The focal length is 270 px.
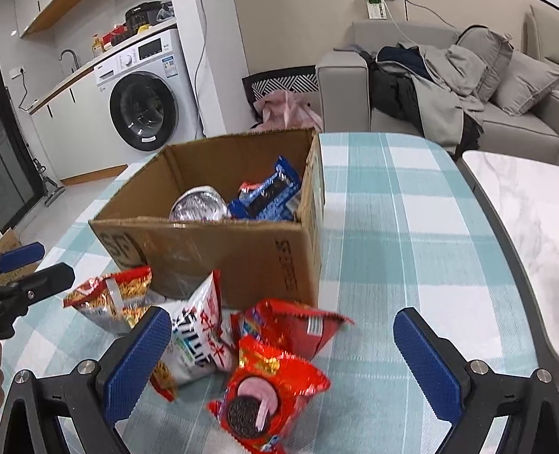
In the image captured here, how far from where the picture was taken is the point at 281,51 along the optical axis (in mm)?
1524

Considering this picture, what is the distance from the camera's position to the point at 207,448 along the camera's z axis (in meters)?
0.14

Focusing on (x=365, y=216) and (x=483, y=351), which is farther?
(x=365, y=216)

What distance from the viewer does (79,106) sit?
144.5cm

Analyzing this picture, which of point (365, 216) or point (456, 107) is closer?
point (365, 216)

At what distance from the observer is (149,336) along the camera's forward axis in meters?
0.09

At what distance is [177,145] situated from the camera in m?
0.32

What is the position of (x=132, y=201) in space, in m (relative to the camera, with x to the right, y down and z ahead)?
(-0.166, -0.030, 0.272)

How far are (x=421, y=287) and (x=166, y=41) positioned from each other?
1503 mm

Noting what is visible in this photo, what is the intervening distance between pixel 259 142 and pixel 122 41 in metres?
1.78

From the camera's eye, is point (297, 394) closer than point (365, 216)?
Yes

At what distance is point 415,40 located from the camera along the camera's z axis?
1120 millimetres

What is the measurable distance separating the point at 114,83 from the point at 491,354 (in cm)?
187.3

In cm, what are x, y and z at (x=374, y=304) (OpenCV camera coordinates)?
(8.4, 6.8, 22.2)

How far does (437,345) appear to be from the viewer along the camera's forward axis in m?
0.07

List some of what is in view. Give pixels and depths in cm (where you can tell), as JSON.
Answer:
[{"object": "marble side table", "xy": [534, 217]}, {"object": "white bag", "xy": [200, 340], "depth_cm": 16.5}, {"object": "red cookie pack", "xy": [266, 393], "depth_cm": 13.9}]

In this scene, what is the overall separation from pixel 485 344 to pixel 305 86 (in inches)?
68.40

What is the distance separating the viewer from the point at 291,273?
183mm
